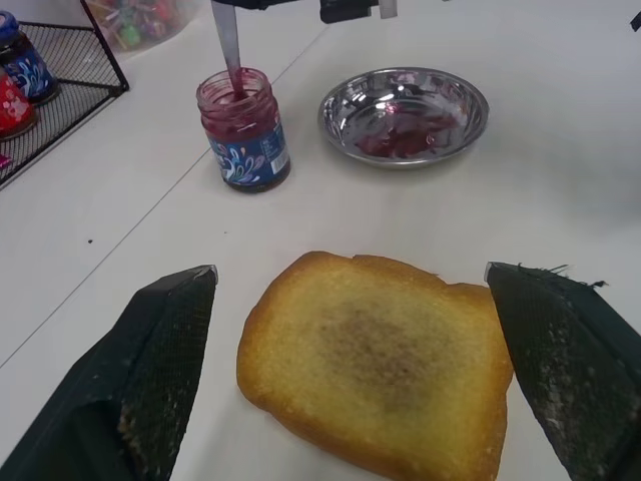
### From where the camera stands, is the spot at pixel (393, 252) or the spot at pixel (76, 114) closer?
The spot at pixel (393, 252) is closest.

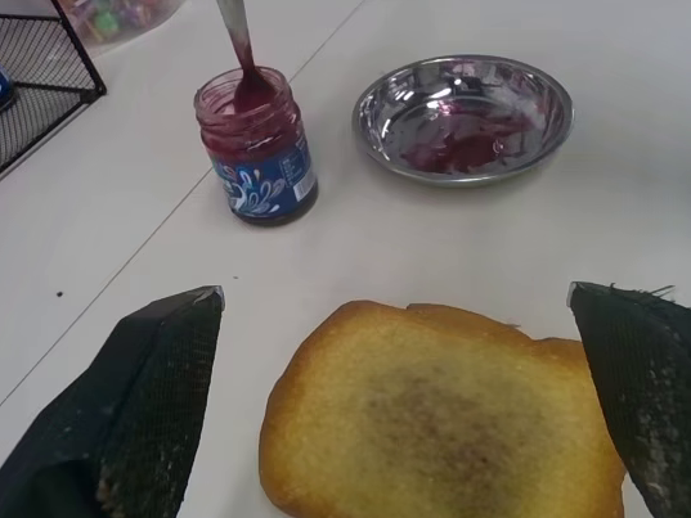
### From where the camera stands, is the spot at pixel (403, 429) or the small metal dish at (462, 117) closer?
The spot at pixel (403, 429) is closest.

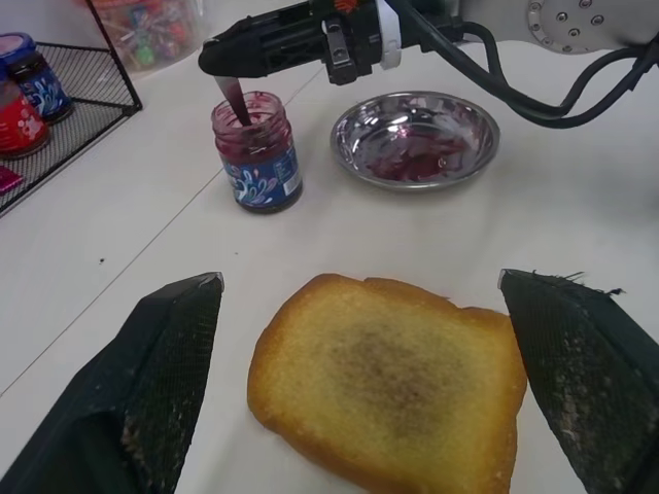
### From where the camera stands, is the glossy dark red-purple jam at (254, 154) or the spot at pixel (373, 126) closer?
The glossy dark red-purple jam at (254, 154) is closest.

